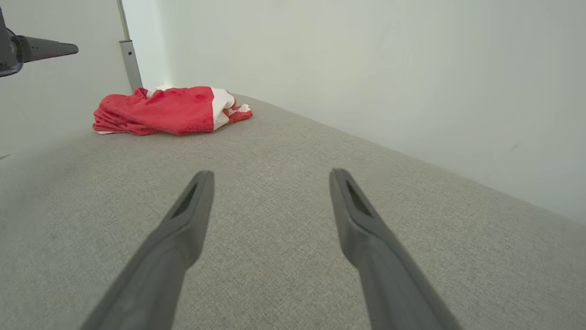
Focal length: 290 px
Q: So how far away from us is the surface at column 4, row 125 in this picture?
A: approximately 87.2 centimetres
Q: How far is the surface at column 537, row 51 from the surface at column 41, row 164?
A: approximately 70.7 centimetres
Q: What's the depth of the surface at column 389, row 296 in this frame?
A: approximately 6.7 centimetres
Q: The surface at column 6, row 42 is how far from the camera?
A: approximately 23.8 centimetres
